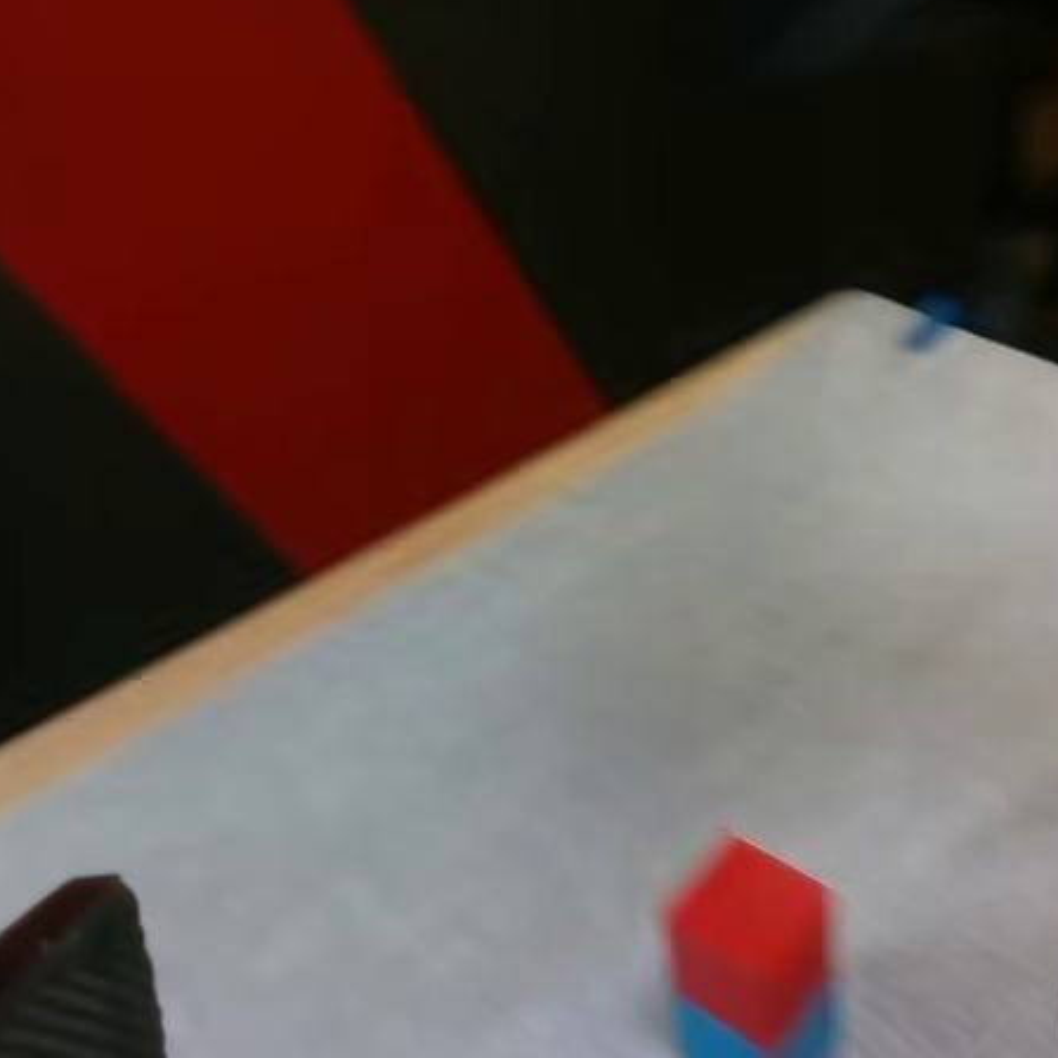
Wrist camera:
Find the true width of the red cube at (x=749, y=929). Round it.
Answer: Edge to edge, the red cube at (x=749, y=929) spans 6 centimeters.
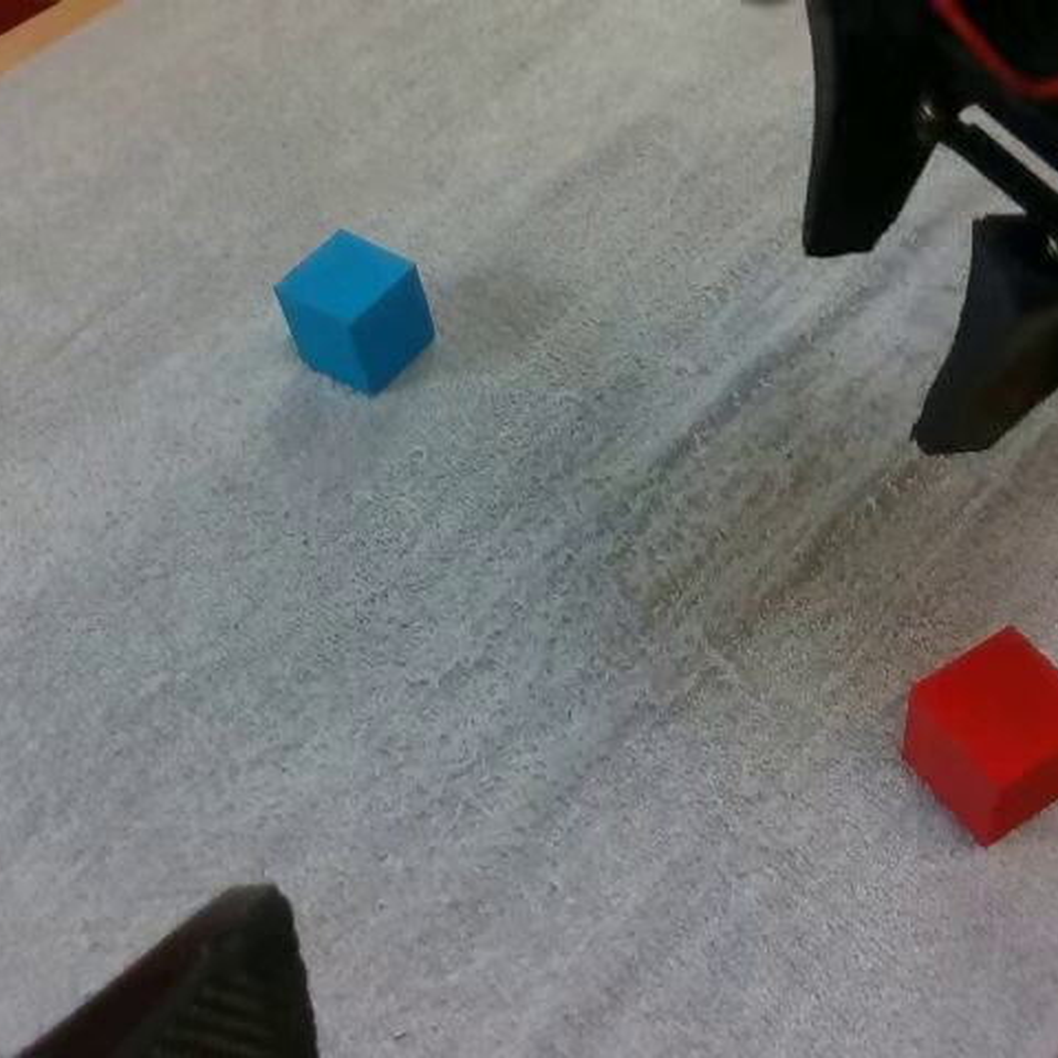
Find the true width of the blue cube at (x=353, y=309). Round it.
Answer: Edge to edge, the blue cube at (x=353, y=309) spans 6 centimeters.
